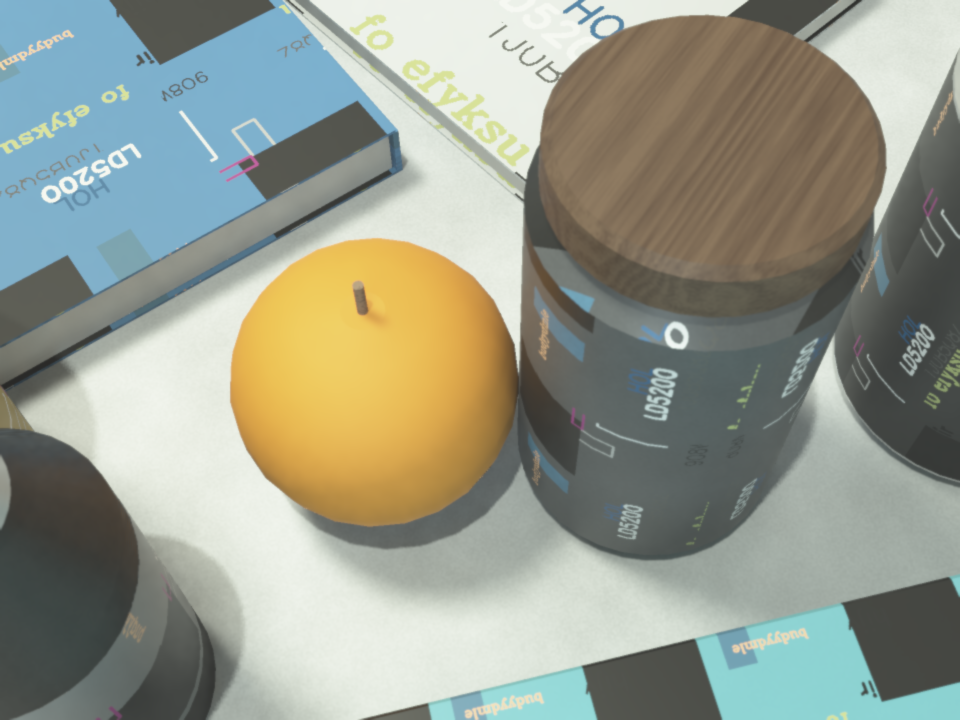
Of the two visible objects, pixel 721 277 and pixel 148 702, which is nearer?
pixel 721 277

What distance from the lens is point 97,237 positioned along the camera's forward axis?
1.100 ft

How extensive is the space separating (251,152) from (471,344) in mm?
115

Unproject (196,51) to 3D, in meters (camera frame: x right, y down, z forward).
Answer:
(-0.086, -0.094, 0.370)

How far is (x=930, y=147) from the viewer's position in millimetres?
256

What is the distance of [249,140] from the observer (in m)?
0.35

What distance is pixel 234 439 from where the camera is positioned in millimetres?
325

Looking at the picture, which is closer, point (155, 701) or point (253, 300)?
point (155, 701)

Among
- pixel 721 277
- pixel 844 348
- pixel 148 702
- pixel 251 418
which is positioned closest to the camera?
pixel 721 277

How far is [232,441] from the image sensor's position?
1.065 feet

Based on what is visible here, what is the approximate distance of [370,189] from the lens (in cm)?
36.6

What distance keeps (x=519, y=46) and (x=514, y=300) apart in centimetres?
8.8

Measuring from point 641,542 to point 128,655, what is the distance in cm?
12.4

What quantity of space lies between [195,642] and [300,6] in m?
0.22

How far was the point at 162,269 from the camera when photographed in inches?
13.34

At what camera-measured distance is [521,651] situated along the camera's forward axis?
0.967ft

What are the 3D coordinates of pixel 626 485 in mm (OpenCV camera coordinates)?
(32, 28, 268)
